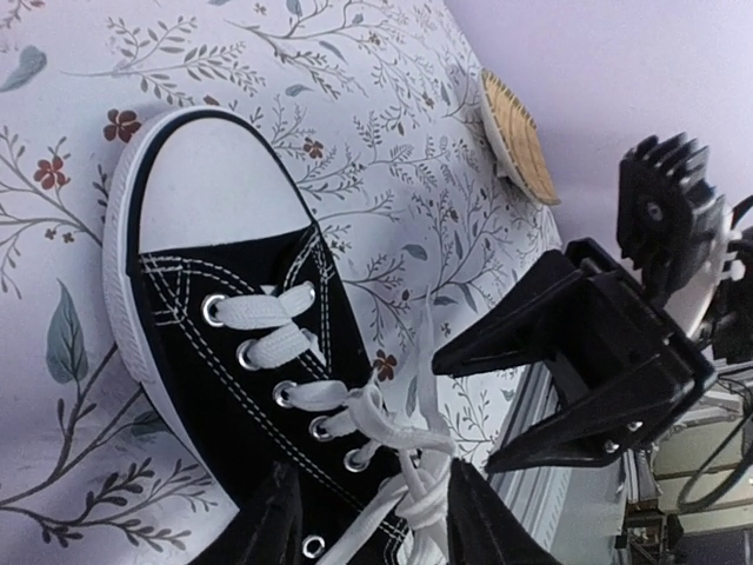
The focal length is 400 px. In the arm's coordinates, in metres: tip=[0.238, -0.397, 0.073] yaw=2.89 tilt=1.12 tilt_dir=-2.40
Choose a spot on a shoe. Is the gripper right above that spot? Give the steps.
Shoe: at (233, 320)
Going straight down, the gripper lands at: (241, 462)
Offset right in the picture ≈ -0.029 m
Offset up in the picture ≈ 0.042 m
Picture right, in the arm's axes = (cos(yaw), sin(yaw)) = (cos(2.89), sin(2.89)) = (-0.969, 0.249)
Picture up, in the arm's axes = (-sin(yaw), cos(yaw)) = (-0.249, -0.969)
Move = offset right · picture right + offset up · picture up = -0.029 · (-0.969, 0.249) + 0.042 · (-0.249, -0.969) = (0.018, -0.048) m
Target = tip + move = (0.238, -0.397) + (0.018, -0.048) = (0.256, -0.445) m
Length of the move = √(0.018² + (-0.048)²) = 0.051 m
Lined up (within 0.02 m)? 0.051 ≥ 0.02, so no
